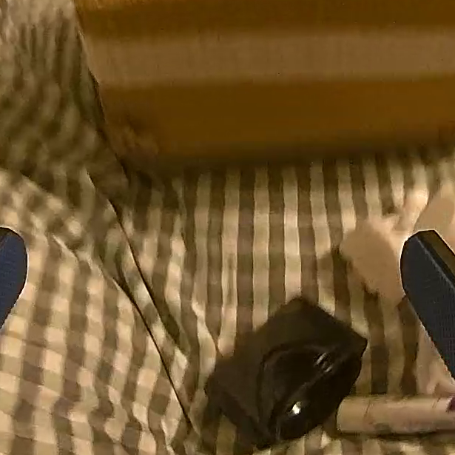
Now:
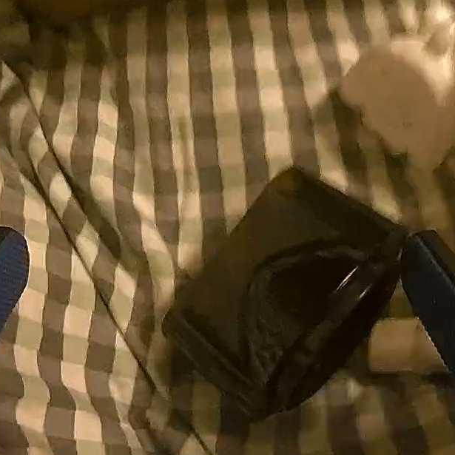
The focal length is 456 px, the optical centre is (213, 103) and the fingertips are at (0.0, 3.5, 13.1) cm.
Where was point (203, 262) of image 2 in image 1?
[234, 349]
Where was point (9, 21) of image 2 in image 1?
[114, 171]
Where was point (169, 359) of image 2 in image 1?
[204, 409]
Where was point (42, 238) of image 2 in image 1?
[129, 323]
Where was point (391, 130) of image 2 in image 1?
[370, 276]
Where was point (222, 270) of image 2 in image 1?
[247, 353]
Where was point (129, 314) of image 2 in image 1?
[180, 378]
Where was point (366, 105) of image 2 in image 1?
[354, 259]
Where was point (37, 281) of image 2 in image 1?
[124, 349]
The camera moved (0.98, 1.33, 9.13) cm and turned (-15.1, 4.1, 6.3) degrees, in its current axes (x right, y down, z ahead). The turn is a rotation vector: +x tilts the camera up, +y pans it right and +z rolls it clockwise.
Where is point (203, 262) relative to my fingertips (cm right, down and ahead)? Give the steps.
Match in image 1: (234, 349)
Lens distortion: too large to triangulate
Depth: about 15.8 cm
Right of the camera: about -0.4 cm
Down from the camera: about 5.8 cm
Offset = (right, down, depth) - fingertips = (-0.4, 5.8, 15.8) - (0.0, 3.5, 13.1) = (-0.4, 2.3, 2.7) cm
Would the fingertips close on that exact spot? no
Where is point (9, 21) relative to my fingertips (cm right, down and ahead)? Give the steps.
Match in image 1: (114, 171)
Lens distortion: too large to triangulate
Depth: about 18.9 cm
Right of the camera: about -9.2 cm
Down from the camera: about -3.7 cm
Offset = (right, down, depth) - fingertips = (-9.2, -3.7, 18.9) - (0.0, 3.5, 13.1) = (-9.2, -7.2, 5.8) cm
Would the fingertips close on that exact spot? no
